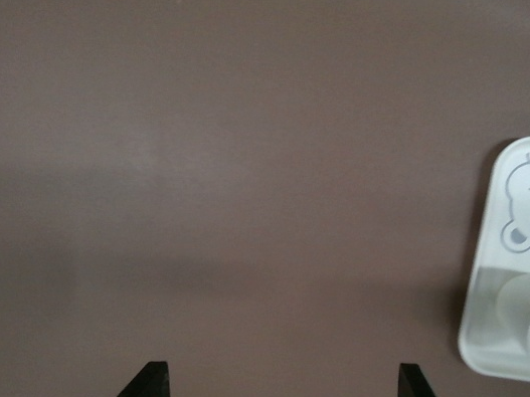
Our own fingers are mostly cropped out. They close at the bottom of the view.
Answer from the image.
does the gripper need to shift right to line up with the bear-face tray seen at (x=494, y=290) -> Yes
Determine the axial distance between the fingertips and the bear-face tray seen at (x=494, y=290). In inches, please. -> 7.8
